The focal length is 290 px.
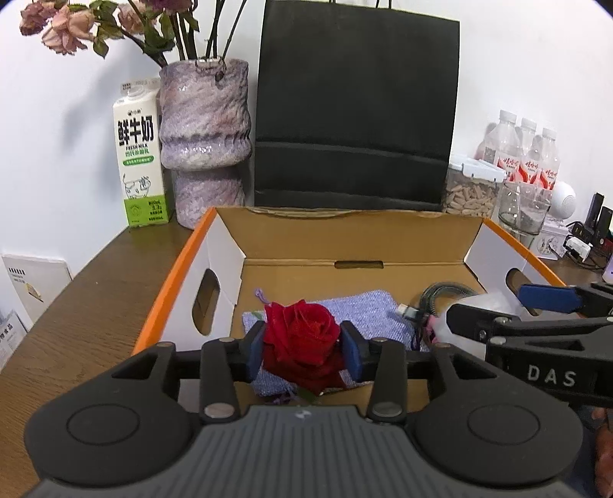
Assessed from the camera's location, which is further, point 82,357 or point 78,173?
point 78,173

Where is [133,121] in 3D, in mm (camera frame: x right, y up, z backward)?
(-252, 199, -332)

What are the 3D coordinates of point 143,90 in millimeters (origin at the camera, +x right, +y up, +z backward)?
(-238, 247, -323)

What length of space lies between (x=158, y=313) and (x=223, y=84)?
0.974 ft

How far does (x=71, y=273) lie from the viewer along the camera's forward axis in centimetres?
60.6

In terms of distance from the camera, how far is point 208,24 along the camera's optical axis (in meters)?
0.335

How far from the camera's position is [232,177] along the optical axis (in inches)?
15.49

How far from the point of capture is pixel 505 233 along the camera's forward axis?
0.275m

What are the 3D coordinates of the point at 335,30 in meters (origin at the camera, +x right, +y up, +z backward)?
(0.039, 0.279, -0.271)

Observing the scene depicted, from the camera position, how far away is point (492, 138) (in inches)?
15.22

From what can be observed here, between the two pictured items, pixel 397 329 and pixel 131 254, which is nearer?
pixel 397 329

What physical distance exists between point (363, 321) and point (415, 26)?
359 millimetres

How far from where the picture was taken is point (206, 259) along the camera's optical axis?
23.3cm

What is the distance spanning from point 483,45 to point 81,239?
95.9cm

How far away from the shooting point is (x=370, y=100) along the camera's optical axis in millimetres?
313

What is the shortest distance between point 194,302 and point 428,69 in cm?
36.6

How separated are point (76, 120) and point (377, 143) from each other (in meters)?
0.596

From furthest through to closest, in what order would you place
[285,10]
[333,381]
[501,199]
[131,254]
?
[501,199] > [131,254] > [285,10] > [333,381]

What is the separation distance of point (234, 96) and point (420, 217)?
0.278 metres

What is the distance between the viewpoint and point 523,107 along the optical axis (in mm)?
375

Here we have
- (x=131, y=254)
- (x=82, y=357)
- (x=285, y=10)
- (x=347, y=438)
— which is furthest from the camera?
(x=131, y=254)

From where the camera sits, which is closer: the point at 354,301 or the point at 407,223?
the point at 354,301

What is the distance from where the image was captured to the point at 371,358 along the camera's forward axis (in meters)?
0.101
